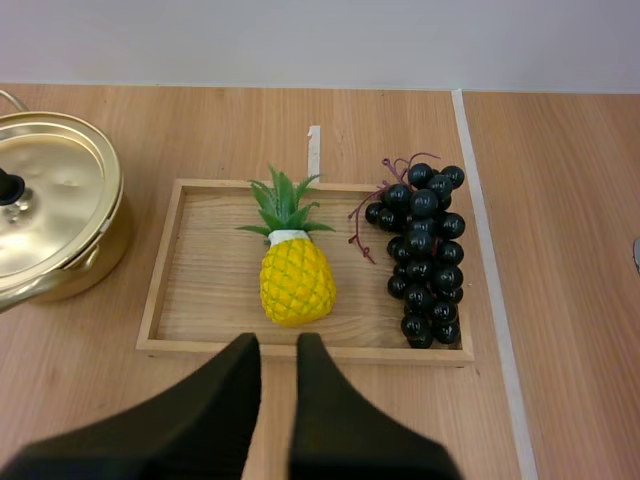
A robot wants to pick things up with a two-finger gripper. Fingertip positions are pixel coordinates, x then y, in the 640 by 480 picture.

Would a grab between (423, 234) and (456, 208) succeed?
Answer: No

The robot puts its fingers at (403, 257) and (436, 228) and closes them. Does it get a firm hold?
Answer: Yes

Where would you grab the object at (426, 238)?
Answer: [[403, 255], [435, 228]]

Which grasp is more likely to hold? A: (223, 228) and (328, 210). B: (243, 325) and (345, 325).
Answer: A

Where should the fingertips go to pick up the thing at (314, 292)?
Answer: [[235, 250], [343, 245]]

